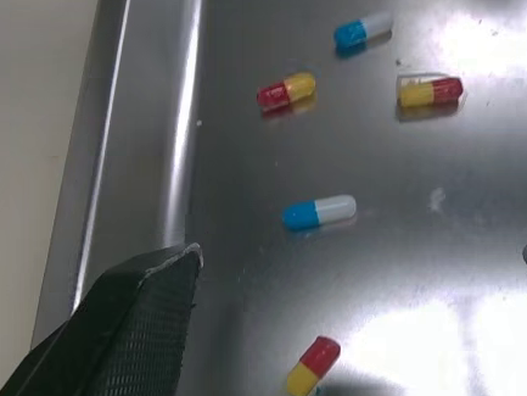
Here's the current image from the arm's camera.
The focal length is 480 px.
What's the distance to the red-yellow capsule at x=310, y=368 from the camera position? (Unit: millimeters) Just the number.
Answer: 128
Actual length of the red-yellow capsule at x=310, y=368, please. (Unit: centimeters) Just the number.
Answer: 1.8
